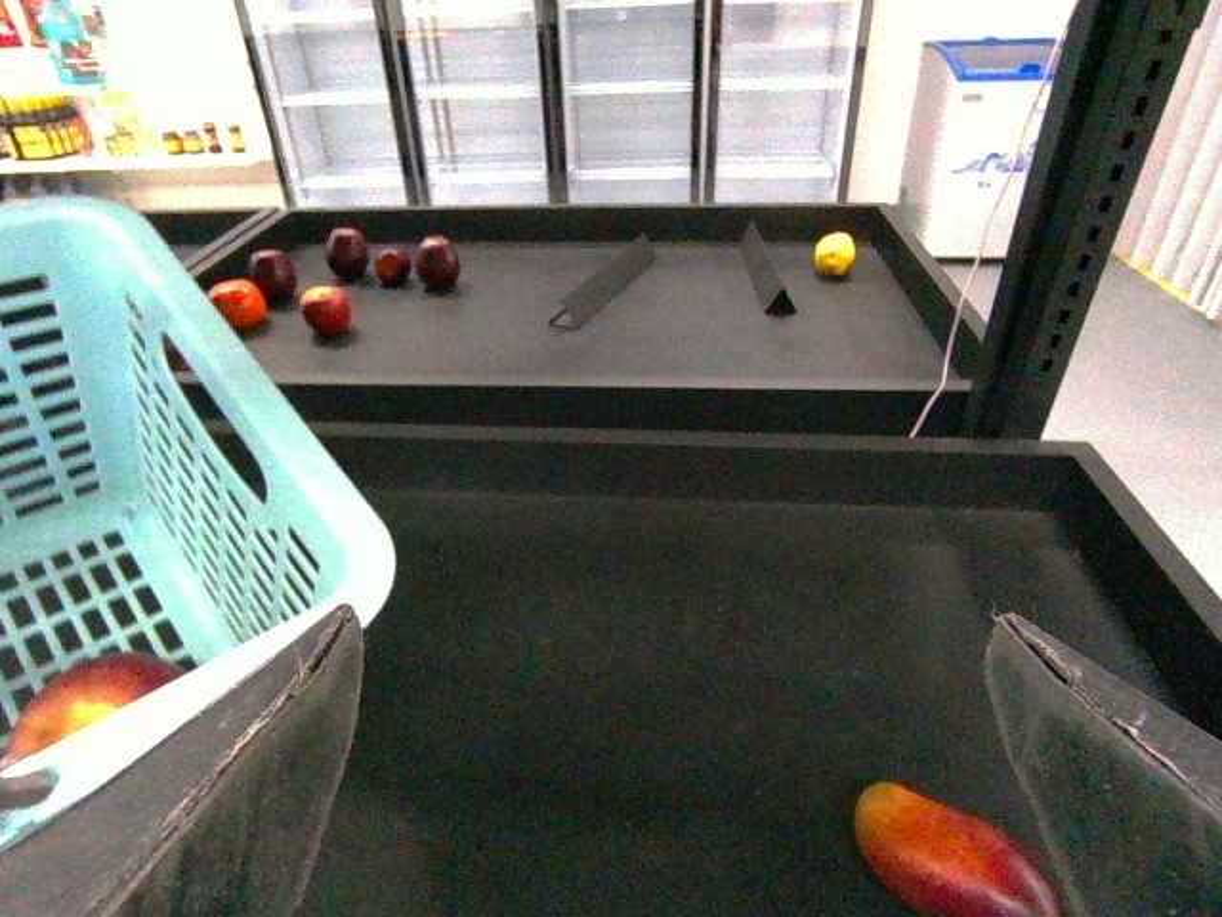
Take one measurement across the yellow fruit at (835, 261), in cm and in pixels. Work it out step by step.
True size ≈ 8.1 cm
Edges: (835, 232), (835, 279)
Size in the image = 279 - 232 = 47 px
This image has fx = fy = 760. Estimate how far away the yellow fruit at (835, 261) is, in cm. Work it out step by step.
Distance from the camera = focal length · true size / size in the image = 760 · 8.1 / 47 = 131.0 cm
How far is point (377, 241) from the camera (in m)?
1.530
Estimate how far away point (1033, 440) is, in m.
0.815
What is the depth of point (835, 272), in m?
1.320
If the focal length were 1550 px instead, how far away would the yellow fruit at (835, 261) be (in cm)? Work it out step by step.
Distance from the camera = focal length · true size / size in the image = 1550 · 8.1 / 47 = 267.1 cm
